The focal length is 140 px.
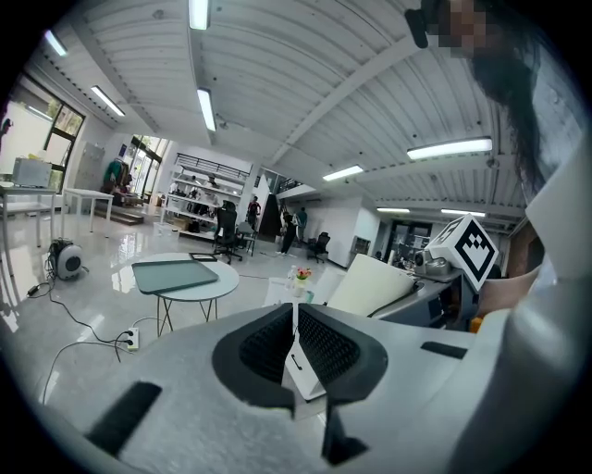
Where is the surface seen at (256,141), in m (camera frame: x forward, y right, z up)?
(3.160, -1.035, 2.460)

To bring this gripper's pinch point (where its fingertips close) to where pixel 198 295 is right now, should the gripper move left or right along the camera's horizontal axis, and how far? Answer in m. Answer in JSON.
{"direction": "left", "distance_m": 0.361}

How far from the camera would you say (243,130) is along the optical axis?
2748 mm

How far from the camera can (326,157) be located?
3248mm

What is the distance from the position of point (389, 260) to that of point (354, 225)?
2.317 metres

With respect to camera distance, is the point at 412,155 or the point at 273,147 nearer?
the point at 412,155

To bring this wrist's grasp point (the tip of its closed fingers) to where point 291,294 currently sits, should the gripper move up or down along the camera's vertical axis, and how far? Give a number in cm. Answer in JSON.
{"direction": "down", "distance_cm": 46.9}

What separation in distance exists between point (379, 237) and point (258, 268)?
16.596 feet

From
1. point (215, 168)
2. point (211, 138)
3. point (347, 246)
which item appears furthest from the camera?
point (215, 168)

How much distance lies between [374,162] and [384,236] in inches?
151.46

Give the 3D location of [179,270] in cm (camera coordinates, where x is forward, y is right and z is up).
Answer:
(52.1, -53.2, -16.0)

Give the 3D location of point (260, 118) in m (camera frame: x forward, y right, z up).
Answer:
(2.239, -0.714, 2.329)

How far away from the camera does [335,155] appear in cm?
305.4

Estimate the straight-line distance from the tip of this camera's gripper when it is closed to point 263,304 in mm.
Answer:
1777

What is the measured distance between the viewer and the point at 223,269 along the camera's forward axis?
71.0 centimetres

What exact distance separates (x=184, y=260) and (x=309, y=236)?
5774mm

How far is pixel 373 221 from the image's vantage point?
5093mm

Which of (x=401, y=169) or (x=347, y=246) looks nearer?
(x=401, y=169)

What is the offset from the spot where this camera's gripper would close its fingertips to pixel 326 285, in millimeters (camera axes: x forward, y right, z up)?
(758, 189, -269)

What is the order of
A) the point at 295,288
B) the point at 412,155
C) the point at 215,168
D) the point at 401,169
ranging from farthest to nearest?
the point at 215,168, the point at 401,169, the point at 412,155, the point at 295,288

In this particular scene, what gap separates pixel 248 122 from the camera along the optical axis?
2.431 m

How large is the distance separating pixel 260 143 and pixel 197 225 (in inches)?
110.16

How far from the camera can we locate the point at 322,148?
2893mm

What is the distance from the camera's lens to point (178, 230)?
2.713 metres

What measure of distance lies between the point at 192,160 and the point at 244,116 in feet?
25.731

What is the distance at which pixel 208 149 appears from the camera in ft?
11.626
